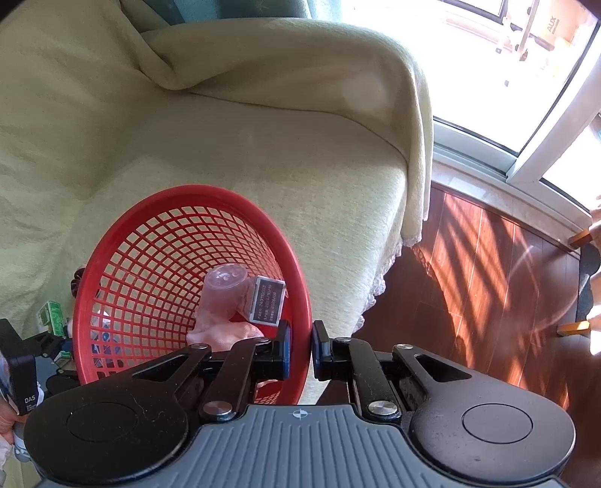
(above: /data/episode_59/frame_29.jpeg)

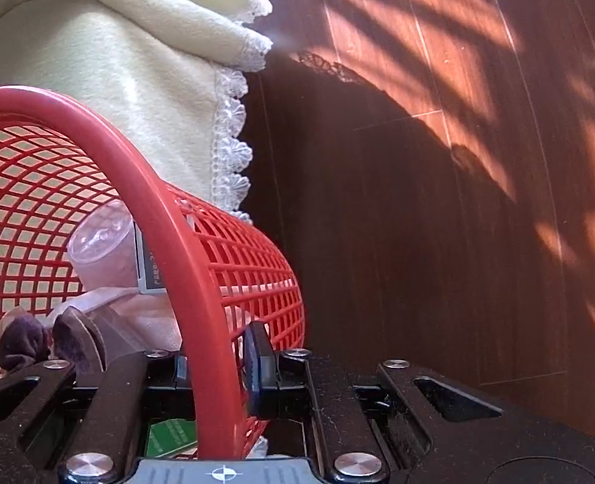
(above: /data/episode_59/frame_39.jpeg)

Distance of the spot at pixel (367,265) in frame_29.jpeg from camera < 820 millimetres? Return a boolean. True
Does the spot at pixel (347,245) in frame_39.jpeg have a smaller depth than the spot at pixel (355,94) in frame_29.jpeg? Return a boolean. False
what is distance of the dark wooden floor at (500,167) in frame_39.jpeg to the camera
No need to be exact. 625 millimetres
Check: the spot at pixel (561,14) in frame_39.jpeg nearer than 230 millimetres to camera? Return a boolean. False
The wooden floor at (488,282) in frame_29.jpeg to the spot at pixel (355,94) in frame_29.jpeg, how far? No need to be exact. 605 millimetres
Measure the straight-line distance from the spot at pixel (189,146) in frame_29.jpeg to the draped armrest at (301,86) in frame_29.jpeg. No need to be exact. 212 millimetres
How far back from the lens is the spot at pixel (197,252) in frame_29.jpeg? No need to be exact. 219 millimetres
